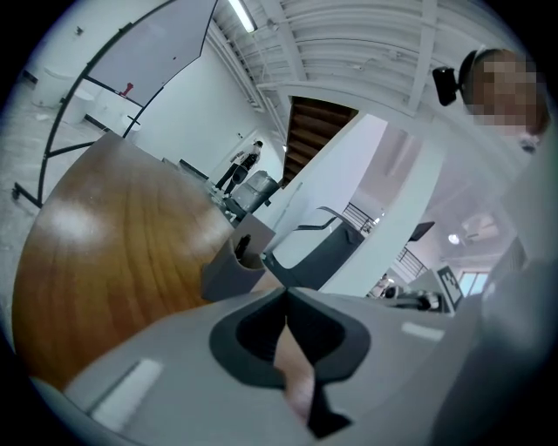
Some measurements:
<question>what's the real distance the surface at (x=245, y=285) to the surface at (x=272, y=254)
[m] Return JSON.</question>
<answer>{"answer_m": 1.18}</answer>
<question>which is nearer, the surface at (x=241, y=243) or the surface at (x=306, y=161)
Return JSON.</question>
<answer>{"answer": "surface at (x=241, y=243)"}</answer>
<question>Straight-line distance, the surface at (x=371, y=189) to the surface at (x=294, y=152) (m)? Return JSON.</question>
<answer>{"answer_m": 3.62}</answer>
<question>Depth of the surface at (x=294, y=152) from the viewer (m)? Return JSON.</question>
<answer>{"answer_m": 2.65}</answer>
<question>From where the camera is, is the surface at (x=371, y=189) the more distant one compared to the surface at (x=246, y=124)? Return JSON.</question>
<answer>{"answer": true}</answer>
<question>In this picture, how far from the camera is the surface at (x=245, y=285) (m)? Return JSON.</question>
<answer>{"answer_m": 0.23}</answer>
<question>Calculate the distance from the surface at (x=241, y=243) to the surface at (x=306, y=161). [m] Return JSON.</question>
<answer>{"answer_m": 2.72}</answer>
